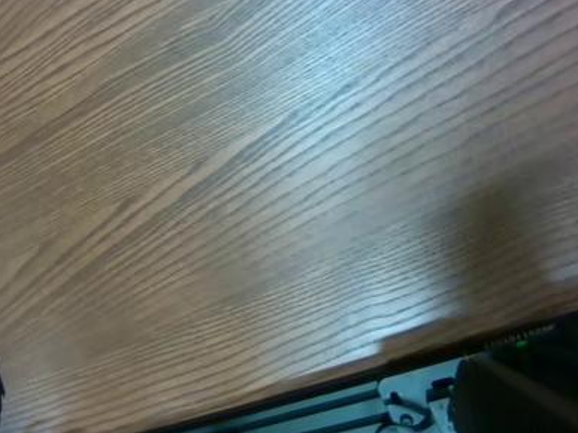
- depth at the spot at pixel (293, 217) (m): 0.373
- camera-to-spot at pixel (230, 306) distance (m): 0.403
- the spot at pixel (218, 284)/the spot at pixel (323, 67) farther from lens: spot at pixel (218, 284)
